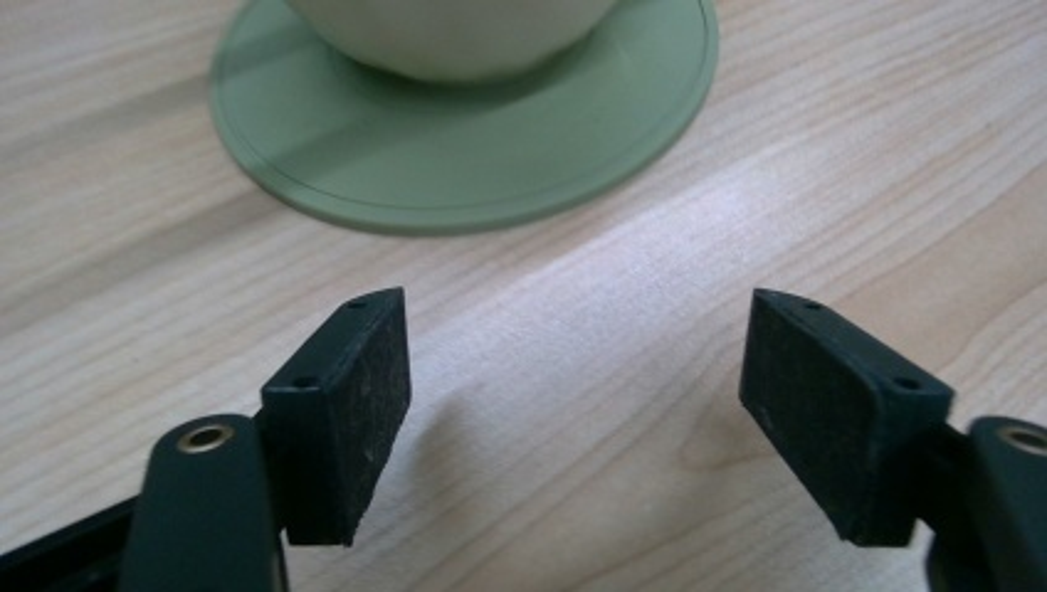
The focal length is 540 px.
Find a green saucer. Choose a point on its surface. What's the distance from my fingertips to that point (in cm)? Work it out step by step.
Where the fingertips would meet: at (569, 332), depth ≈ 11.4 cm
Green saucer: at (393, 154), depth ≈ 14.5 cm
Forward = object depth - fingertip depth = 14.5 - 11.4 = 3.1 cm
Right of the fingertips ≈ -4.5 cm
Down from the fingertips ≈ -4.6 cm
Total distance = √(forward² + right² + down²) = √(3.1² + (-4.5)² + (-4.6)²) = 7.1 cm
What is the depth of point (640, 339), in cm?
11.8
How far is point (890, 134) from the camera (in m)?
0.143
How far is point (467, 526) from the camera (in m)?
0.102
